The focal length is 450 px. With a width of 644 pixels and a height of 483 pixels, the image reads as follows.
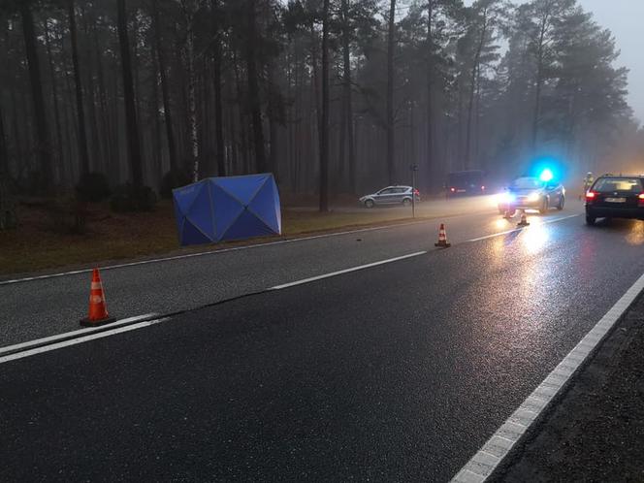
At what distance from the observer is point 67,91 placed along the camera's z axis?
47.0m

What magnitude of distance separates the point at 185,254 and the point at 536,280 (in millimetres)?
7703

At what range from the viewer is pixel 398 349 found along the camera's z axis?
4520mm

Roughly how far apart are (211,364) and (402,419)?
1877mm

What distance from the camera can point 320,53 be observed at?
44156 mm

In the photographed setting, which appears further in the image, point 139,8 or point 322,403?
point 139,8

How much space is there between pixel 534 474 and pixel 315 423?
4.56 feet

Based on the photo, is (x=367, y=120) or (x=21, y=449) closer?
(x=21, y=449)

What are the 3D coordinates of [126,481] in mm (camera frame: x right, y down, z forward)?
(-1101, 1352, 2541)

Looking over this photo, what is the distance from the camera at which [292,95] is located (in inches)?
2196

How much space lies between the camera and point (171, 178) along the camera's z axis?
24.9 metres

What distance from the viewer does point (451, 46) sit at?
5759cm

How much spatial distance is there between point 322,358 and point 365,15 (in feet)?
87.4

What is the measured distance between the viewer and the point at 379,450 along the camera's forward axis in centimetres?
283

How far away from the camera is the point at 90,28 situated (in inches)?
1586

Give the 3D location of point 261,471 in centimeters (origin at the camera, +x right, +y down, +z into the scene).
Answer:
(-35, 134, 262)

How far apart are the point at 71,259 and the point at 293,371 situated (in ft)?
29.9

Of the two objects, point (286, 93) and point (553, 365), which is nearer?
point (553, 365)

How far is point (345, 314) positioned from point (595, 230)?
454 inches

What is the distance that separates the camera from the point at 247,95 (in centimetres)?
2431

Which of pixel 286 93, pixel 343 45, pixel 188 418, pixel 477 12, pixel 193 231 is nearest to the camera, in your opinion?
pixel 188 418

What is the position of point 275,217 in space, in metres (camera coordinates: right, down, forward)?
(-1.52, -0.78, 14.88)

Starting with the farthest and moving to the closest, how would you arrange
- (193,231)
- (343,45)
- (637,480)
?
(343,45)
(193,231)
(637,480)
